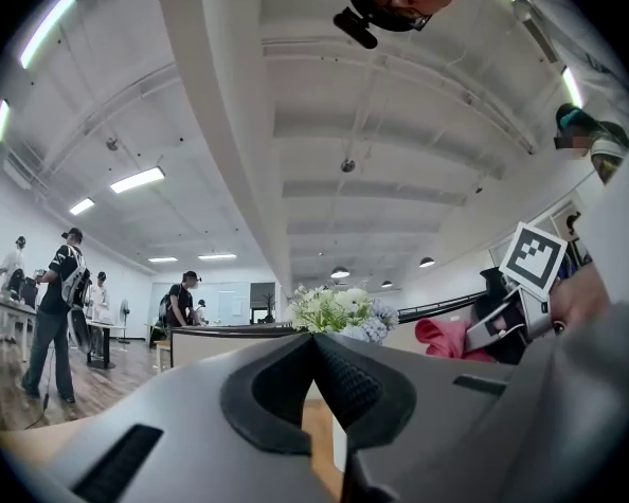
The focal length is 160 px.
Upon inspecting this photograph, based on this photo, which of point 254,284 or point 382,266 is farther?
point 382,266

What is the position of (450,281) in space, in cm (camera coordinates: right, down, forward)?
(475.1, 100.3, 456.9)

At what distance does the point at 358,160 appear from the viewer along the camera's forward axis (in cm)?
273.6

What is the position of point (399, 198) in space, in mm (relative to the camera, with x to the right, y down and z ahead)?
(2106, -1319, 3606)

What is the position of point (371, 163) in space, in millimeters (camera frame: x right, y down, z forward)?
(1118, -1740, 2853)

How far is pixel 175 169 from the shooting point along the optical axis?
227.6 centimetres

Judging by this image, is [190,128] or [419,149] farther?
[419,149]

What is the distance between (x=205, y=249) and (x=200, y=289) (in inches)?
55.60

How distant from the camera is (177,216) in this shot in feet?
11.327

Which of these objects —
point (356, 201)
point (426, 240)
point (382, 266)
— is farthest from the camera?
point (382, 266)

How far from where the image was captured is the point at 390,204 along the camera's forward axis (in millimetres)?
3995

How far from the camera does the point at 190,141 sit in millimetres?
1909

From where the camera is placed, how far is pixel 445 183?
3292 mm

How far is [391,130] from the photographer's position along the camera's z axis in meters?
2.160

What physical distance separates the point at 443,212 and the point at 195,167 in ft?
21.802

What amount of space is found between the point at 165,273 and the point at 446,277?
33.111 ft

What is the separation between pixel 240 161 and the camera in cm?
106.9

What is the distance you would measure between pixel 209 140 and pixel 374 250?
5896 millimetres

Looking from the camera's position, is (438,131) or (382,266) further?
(382,266)

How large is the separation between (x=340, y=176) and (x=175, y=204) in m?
3.964

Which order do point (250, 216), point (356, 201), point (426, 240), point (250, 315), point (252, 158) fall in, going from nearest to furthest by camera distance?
point (252, 158)
point (250, 216)
point (356, 201)
point (250, 315)
point (426, 240)

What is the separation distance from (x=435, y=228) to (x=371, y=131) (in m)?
4.605

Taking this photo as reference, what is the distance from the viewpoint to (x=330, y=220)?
14.394ft
